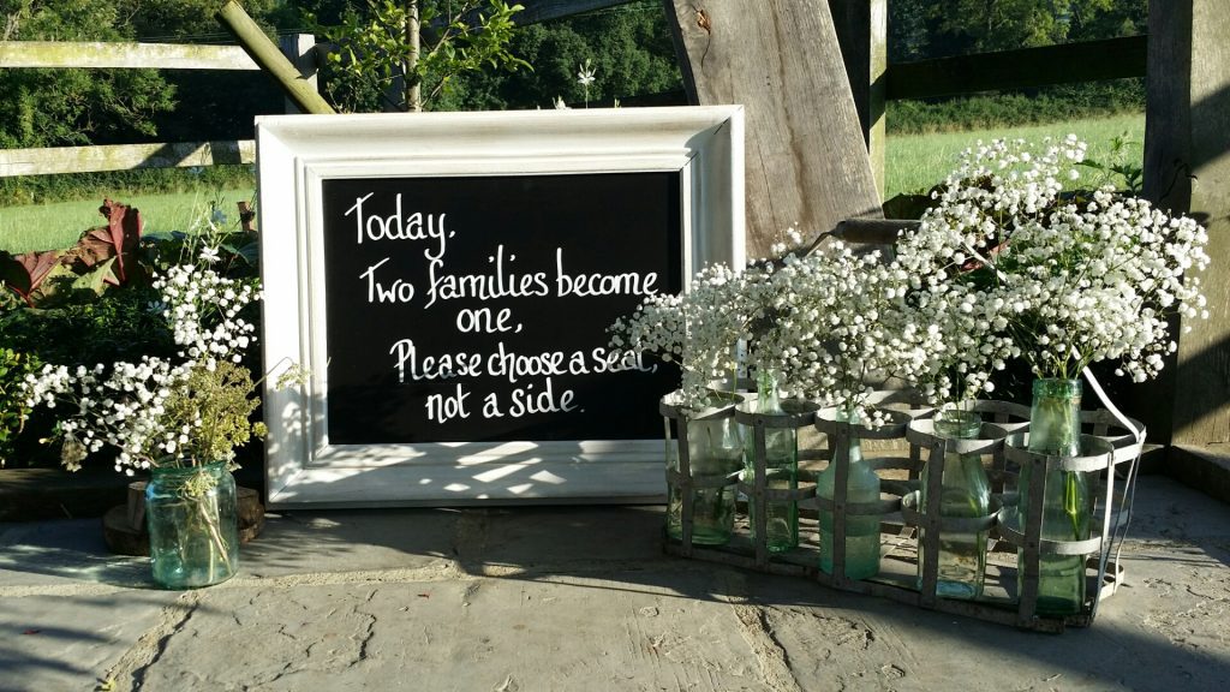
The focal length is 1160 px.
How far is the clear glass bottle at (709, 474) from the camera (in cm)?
255.7
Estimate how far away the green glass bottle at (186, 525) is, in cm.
244.5
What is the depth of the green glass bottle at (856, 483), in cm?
238.9
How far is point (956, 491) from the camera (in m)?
2.264
